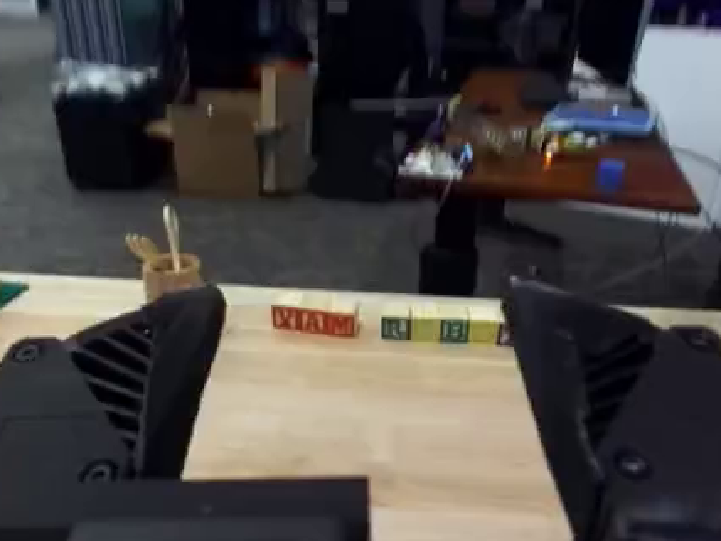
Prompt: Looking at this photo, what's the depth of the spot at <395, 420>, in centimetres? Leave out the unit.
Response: 54.0

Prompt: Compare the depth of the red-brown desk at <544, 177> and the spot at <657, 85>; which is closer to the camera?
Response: red-brown desk at <544, 177>

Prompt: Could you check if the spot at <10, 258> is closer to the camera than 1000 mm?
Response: Nope

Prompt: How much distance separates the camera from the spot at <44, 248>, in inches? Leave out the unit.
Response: 109.1

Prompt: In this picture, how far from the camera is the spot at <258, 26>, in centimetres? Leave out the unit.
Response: 375.5

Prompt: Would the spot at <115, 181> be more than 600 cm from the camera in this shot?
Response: Nope

